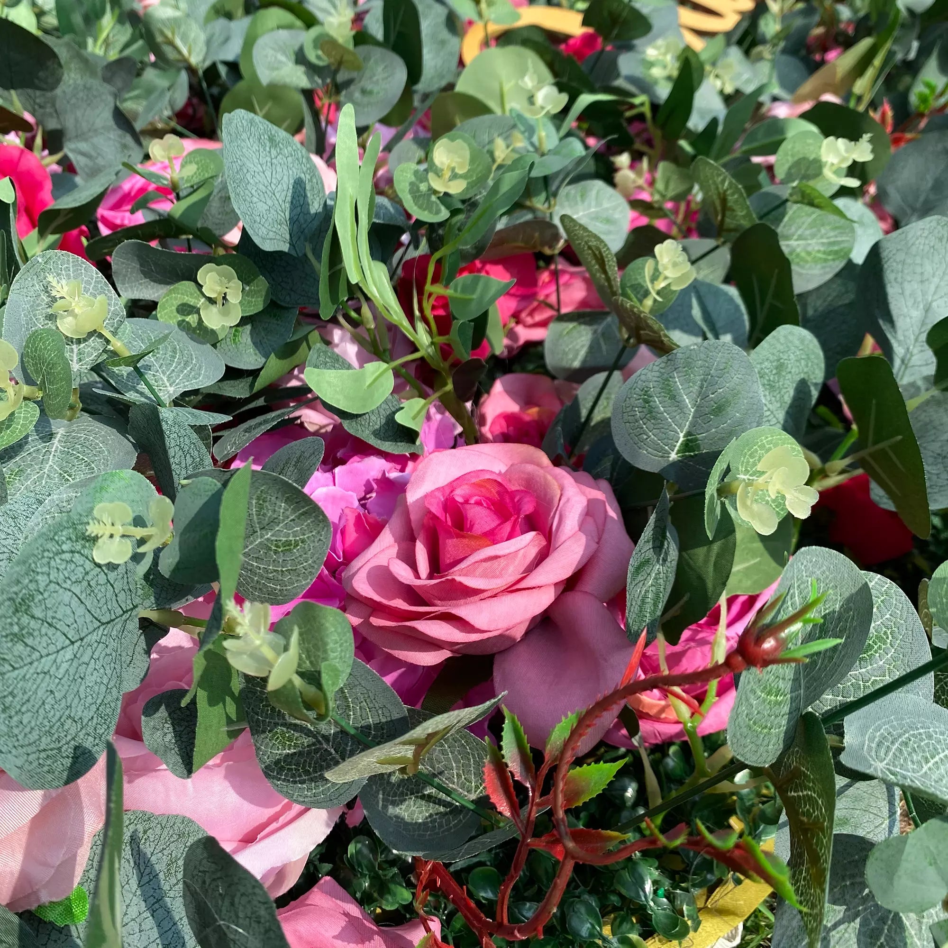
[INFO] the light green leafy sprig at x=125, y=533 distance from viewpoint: 13.8 inches
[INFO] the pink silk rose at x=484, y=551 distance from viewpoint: 15.7 inches
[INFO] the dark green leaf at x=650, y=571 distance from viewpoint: 15.2 inches
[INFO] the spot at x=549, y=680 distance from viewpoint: 16.2 inches
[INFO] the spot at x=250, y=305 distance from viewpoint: 18.0 inches
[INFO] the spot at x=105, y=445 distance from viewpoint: 16.0 inches
